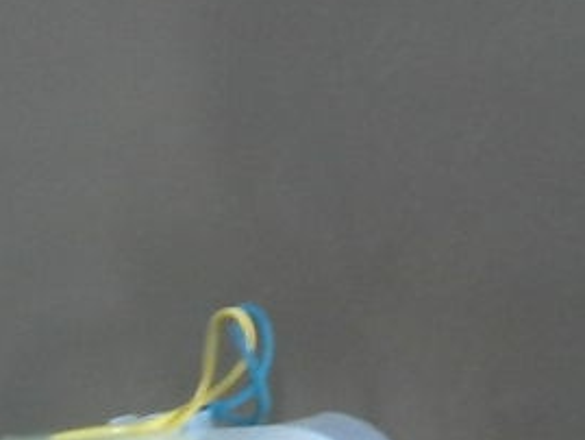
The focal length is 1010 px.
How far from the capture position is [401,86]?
253 millimetres

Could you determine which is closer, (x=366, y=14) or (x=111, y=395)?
(x=366, y=14)

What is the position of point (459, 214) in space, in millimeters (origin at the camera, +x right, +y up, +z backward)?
(41, 1, -247)

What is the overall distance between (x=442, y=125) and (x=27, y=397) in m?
0.141

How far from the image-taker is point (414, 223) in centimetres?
25.1

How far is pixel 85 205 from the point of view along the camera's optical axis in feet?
0.940

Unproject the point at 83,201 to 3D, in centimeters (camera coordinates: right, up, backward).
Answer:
(-5.9, 0.5, -28.7)

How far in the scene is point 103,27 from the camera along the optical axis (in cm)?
28.6

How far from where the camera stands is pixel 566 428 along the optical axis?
0.776 feet

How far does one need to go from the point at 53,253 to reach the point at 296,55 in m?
0.090

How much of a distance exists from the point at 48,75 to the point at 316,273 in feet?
0.327

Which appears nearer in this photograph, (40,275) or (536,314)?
(536,314)

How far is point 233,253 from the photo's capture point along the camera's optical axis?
269 millimetres

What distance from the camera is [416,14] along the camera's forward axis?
0.252 m

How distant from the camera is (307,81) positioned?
26.3 centimetres

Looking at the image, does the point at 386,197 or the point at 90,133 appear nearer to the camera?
the point at 386,197

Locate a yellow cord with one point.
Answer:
[218,367]
